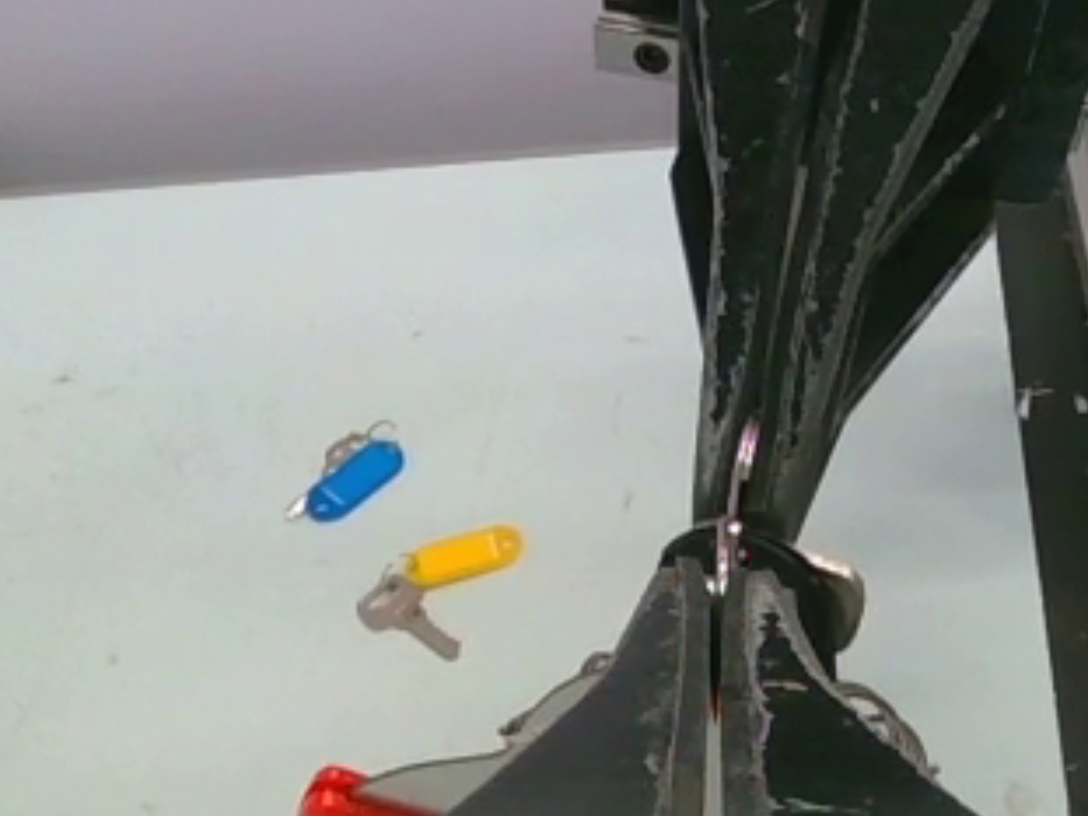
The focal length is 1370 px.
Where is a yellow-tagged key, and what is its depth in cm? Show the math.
Location: (442, 565)
Opposite edges: (407, 574), (521, 540)
Apparent size = sqrt((521 - 407)^2 + (574 - 540)^2) = 119 px
True size ≈ 4.8 cm
Distance from the camera = focal length * true size / apparent size = 1370 * 4.8 / 119 = 55.3 cm
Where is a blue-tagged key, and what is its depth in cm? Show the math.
Location: (362, 464)
Opposite edges: (292, 521), (392, 438)
Apparent size = sqrt((392 - 292)^2 + (521 - 438)^2) = 130 px
True size ≈ 5.6 cm
Distance from the camera = focal length * true size / apparent size = 1370 * 5.6 / 130 = 59.0 cm
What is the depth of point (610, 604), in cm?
52.7
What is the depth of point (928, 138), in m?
0.185
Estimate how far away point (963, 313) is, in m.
0.639
